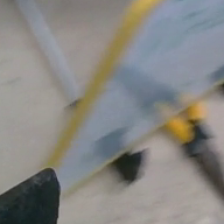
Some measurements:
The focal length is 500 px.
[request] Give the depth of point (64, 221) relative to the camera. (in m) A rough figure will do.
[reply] 0.36 m.
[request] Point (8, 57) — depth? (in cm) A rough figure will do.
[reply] 37 cm.
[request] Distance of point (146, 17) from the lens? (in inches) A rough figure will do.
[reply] 7 in.
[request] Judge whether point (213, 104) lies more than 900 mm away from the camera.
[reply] Nope.
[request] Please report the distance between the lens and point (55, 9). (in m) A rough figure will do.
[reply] 0.40 m.
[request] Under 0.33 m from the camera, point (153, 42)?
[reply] Yep.
